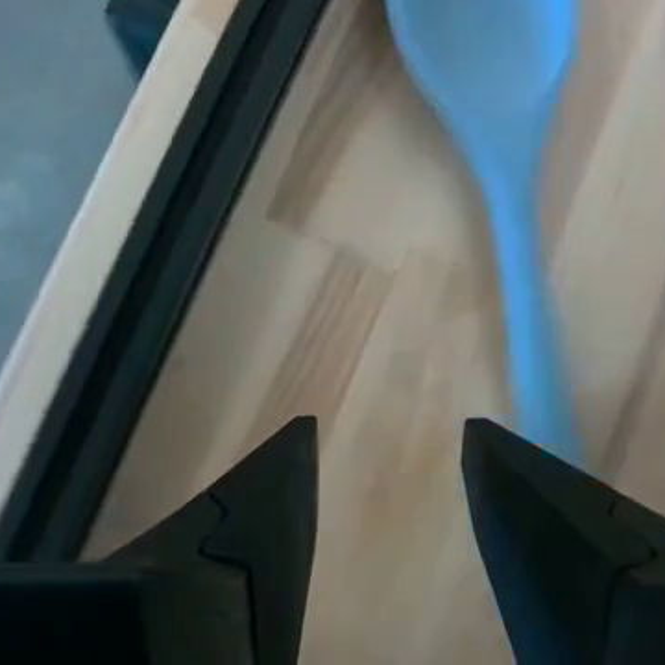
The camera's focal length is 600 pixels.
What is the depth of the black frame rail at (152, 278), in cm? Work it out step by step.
Physical size ~ 2.3 cm
Edges: (116, 262), (192, 297)
Apparent size = sqrt((192 - 116)**2 + (297 - 262)**2) = 84 px
Distance from the camera = focal length * physical size / apparent size = 600 * 2.3 / 84 = 16.4 cm
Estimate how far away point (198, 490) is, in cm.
17.2
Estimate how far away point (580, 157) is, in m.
0.190
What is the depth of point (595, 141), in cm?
19.1
